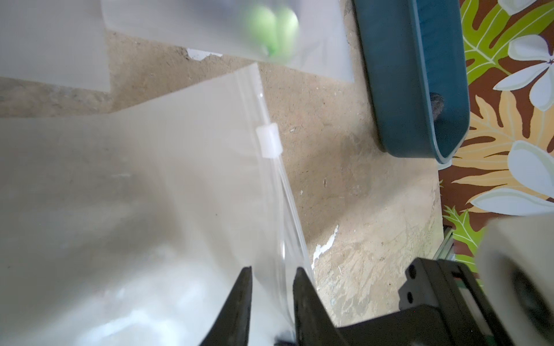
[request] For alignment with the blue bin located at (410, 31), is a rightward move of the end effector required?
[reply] Yep
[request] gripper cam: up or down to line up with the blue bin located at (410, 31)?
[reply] up
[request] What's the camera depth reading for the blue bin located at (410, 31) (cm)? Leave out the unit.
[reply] 21.6
